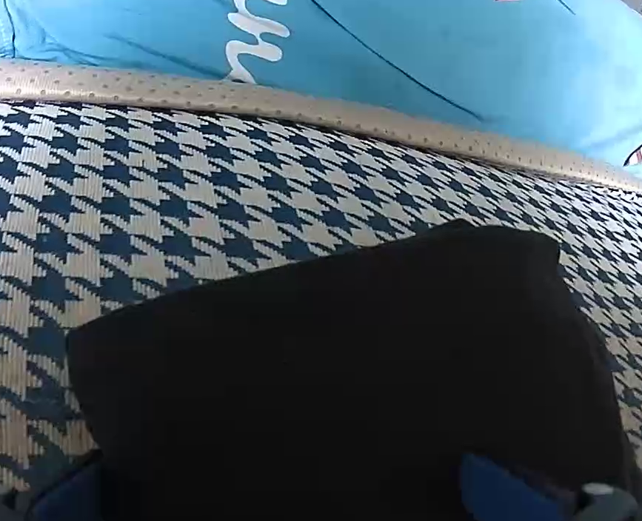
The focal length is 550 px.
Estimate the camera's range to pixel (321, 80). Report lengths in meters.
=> 0.34 m
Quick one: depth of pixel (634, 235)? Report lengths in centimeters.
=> 38 cm
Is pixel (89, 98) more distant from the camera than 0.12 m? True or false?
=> true
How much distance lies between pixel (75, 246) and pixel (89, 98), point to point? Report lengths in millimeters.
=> 109 mm
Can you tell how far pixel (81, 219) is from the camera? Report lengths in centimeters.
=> 19 cm
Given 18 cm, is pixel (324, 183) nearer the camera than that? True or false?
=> false
